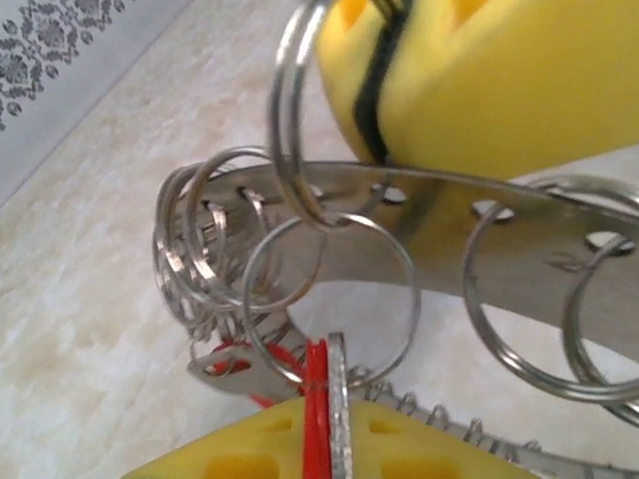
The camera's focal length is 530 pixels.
Along the camera's viewing axis, pixel column 142, row 337 is 32.8 cm out.
When pixel column 298, row 466 and pixel column 32, row 435 are compared by camera distance, the farther is pixel column 32, row 435.
Ranking pixel column 447, row 460 and pixel column 102, row 247 by depth, the farther comes out as pixel column 102, row 247.
From the viewpoint of this photo, pixel column 215, row 428 is 26.6 cm away.
The z-distance from the camera to pixel column 520, row 328 is 23.2 cm.
Measured in 3D, the distance from pixel column 520, row 328 to pixel column 298, row 466 is 18.8 cm.
The Euclidean distance from pixel column 215, row 428 to pixel column 32, row 435 measures 12.9 cm.
